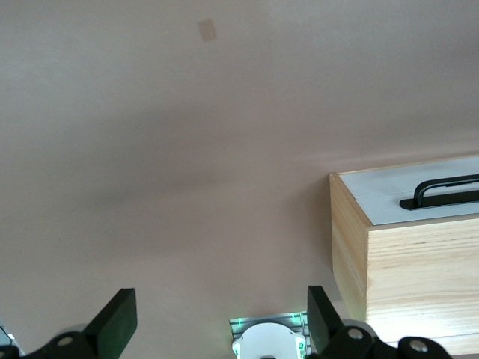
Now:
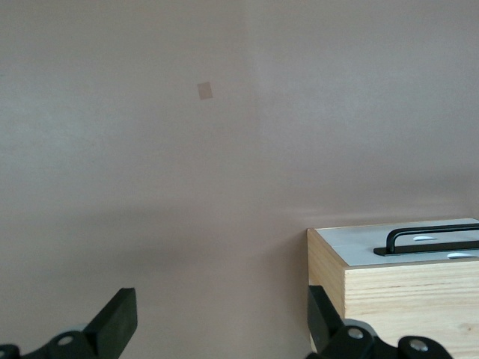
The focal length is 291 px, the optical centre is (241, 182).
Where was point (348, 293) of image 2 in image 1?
[371, 251]
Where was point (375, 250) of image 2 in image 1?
[401, 202]
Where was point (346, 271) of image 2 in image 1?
[370, 232]
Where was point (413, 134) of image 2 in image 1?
[458, 57]
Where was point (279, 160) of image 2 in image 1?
[298, 104]
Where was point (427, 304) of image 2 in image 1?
[452, 257]
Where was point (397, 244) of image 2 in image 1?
[425, 195]
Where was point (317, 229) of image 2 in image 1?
[340, 174]
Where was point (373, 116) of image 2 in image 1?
[409, 40]
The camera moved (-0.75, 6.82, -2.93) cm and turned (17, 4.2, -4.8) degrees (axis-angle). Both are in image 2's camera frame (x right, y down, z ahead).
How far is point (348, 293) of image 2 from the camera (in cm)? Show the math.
Same point in image 1: (371, 251)
Lens distortion: small
Corrected for the turn = (371, 251) rotated by (-17, -4.2, 4.8) degrees = (351, 360)
Disparity in y = 360 - 293 = 67 px
Pixels from centre = 360 - 182 = 178 px
Depth = (focal length · move down - pixels from centre · move ahead) / disparity = (291 · 6.82 - 178 · (-2.93)) / 67 = (1984.62 - (-521.54)) / 67 = 2506.16 / 67 = 37.4 cm
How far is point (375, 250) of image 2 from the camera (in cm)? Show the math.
Same point in image 1: (401, 202)
Lens distortion: small
Corrected for the turn = (401, 202) rotated by (-17, -4.2, 4.8) degrees = (379, 304)
Disparity in y = 304 - 250 = 54 px
Pixels from centre = 304 - 182 = 122 px
Depth = (focal length · move down - pixels from centre · move ahead) / disparity = (291 · 6.82 - 122 · (-2.93)) / 54 = (1984.62 - (-357.46)) / 54 = 2342.08 / 54 = 43.4 cm
